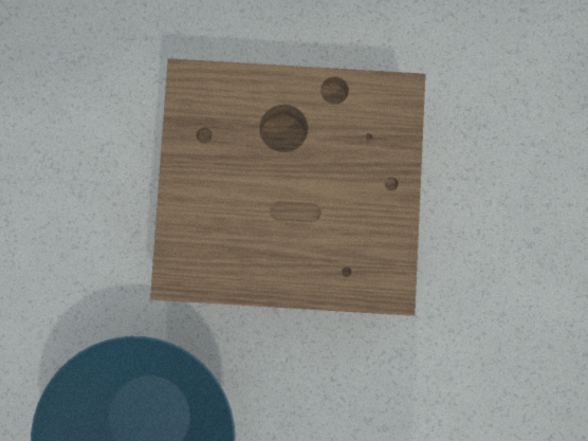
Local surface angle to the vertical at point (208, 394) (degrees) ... 41 degrees
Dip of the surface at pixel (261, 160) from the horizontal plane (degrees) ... 0 degrees
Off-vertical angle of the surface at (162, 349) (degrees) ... 37 degrees
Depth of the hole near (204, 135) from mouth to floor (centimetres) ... 0.6 cm
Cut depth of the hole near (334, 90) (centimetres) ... 1.2 cm
